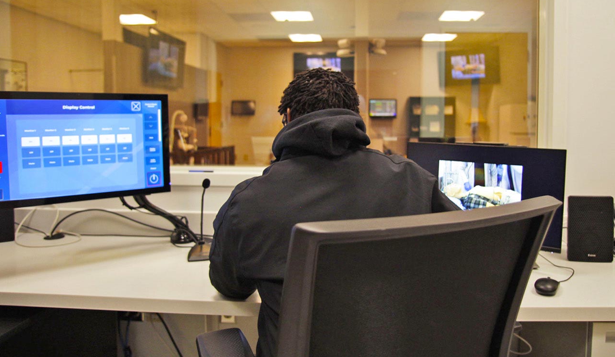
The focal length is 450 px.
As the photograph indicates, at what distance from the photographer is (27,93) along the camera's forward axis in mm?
1314

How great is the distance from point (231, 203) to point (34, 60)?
198 centimetres

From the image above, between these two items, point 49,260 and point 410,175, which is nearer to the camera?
point 410,175

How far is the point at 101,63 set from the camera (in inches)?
155

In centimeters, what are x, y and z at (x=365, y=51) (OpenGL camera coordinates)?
(66, 144, -517)

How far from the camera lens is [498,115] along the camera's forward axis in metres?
3.62

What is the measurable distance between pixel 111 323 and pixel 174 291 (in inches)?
28.9

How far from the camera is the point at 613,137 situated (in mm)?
1652

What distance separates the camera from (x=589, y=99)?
5.41ft

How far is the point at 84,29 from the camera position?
3726 mm

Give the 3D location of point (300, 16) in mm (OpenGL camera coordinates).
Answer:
(-82, 1828, -5117)

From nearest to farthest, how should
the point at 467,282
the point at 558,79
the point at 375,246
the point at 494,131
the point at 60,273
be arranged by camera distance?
the point at 375,246, the point at 467,282, the point at 60,273, the point at 558,79, the point at 494,131

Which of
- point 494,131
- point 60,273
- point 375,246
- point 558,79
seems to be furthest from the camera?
point 494,131

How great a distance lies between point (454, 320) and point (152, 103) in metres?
1.23

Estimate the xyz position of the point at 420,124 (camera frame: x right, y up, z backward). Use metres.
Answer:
(1.26, 0.61, -5.06)

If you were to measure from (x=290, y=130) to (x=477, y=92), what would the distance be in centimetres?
416

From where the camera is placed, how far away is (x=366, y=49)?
5.17 m

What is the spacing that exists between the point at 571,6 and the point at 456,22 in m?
3.03

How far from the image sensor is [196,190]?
1.81 meters

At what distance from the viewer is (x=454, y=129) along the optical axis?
15.5 ft

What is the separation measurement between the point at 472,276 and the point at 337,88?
0.52 metres

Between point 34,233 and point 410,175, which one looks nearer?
point 410,175

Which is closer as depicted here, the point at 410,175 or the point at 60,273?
the point at 410,175
